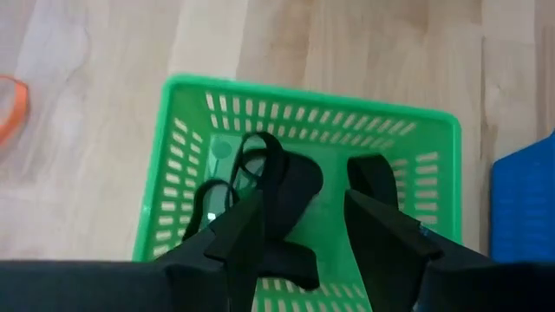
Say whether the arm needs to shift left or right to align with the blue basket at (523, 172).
right
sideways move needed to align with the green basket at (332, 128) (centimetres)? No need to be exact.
right by 2 centimetres
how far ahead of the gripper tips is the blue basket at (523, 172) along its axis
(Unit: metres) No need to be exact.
0.06 metres
